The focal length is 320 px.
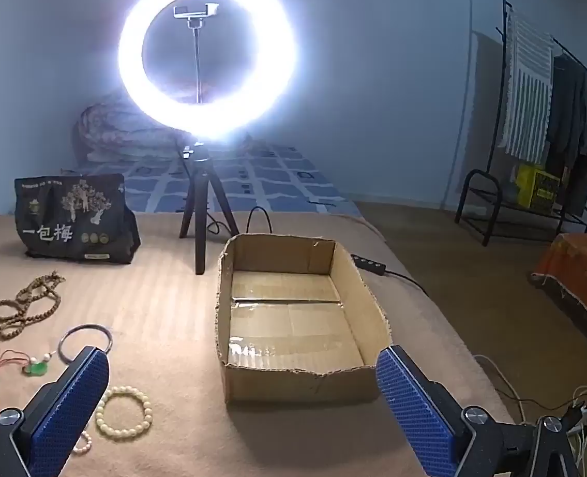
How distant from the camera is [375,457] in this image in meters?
0.239

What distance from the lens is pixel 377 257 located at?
60.7 cm

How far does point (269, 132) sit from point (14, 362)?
1.641 metres

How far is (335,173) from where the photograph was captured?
188.2 centimetres

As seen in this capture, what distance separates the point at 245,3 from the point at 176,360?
1.560 ft

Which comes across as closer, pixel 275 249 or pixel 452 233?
pixel 275 249

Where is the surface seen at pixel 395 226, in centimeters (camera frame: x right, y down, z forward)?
(56.5, -6.7, 169.0)

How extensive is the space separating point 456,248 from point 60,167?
1870 mm

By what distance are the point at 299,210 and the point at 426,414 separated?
0.730m

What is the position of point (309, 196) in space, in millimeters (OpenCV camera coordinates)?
(46, -120, 916)

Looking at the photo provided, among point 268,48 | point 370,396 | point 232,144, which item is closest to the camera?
point 370,396

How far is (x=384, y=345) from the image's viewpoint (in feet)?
1.016

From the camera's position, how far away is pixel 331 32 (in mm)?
1499

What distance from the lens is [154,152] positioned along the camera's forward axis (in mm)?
1144

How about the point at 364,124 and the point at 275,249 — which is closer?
the point at 275,249

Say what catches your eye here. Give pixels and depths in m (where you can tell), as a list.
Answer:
- empty cardboard box [296, 321]: 0.396 m
- pale bead bracelet [123, 413]
- clothes rack [549, 119]

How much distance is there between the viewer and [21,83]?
60.6 centimetres

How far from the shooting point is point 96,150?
1069 mm
